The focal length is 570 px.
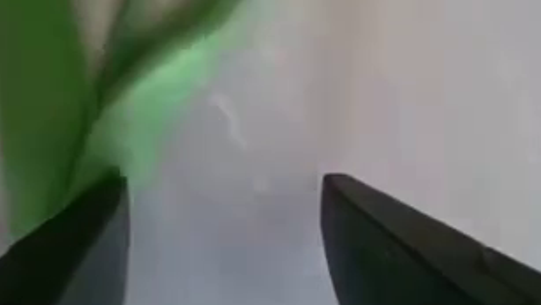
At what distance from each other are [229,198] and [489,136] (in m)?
0.058

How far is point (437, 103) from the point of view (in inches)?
5.20

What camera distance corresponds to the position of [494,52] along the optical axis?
135 millimetres

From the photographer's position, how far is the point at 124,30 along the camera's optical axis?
0.116m

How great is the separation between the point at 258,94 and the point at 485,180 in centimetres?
5.2

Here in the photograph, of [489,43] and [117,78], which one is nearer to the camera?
[117,78]

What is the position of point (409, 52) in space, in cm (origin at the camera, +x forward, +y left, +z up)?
(13.1, -2.9, 2.2)

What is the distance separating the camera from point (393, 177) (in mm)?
129

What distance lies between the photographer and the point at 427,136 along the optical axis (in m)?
0.131

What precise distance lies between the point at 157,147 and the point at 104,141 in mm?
11

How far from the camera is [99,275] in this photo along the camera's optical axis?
8.4 cm

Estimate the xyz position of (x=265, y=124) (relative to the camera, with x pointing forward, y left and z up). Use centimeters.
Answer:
(12.4, 0.2, 0.6)

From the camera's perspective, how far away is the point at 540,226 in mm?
136

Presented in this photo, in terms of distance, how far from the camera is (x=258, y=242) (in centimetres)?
12.2

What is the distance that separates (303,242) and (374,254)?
0.037m

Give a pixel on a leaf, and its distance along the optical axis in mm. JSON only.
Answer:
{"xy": [163, 60], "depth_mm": 118}
